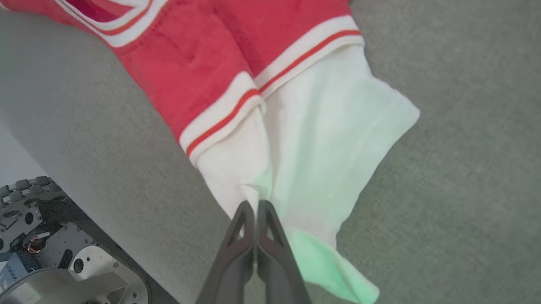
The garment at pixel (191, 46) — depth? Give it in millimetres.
134
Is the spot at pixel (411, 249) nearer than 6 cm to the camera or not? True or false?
False
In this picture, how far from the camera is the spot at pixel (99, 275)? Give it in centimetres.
33.9
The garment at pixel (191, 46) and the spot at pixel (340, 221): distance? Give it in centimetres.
12.6
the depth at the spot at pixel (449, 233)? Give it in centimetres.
13.6
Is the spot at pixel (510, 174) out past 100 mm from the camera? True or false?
True
